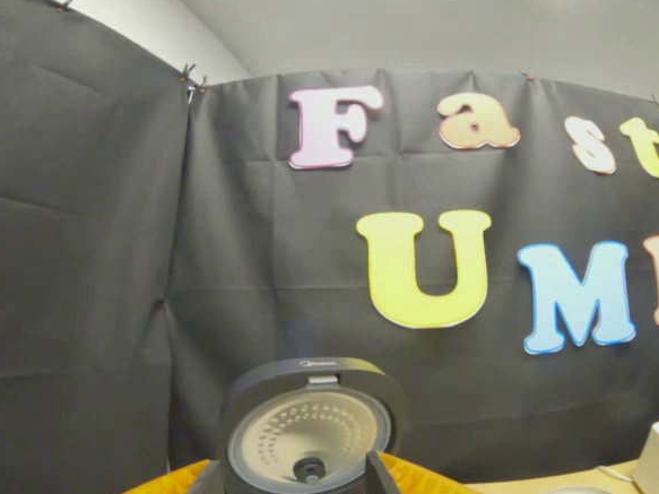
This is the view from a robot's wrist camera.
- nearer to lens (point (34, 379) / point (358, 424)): Point (358, 424).
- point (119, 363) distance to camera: 28.0 inches.
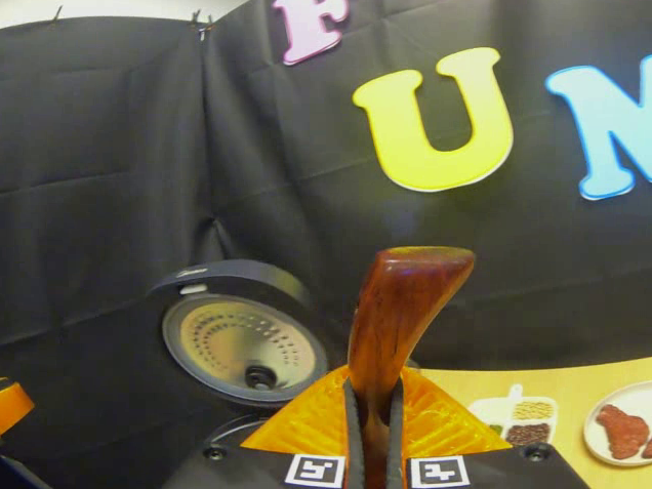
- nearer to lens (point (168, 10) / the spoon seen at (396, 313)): The spoon seen at (396, 313).
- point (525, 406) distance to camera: 15.7 inches.
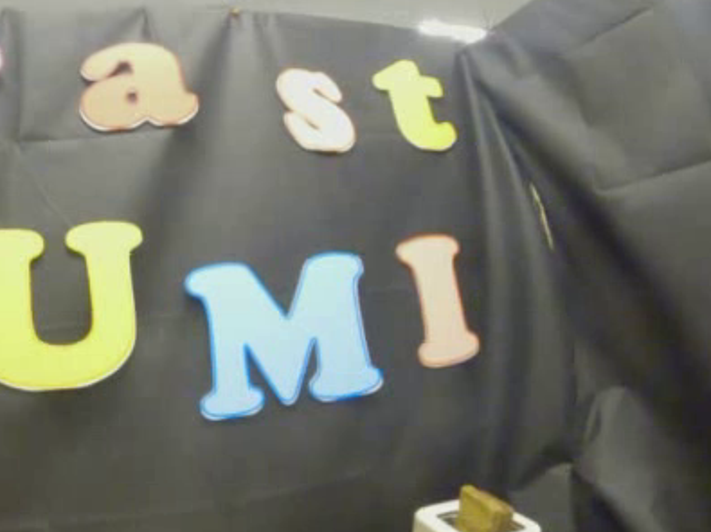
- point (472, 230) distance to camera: 54.6 inches.
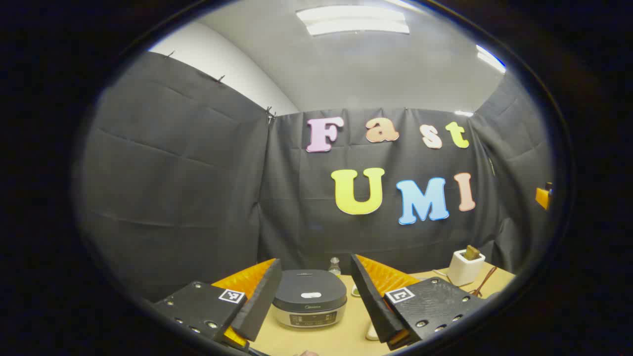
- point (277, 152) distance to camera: 47.7 inches.
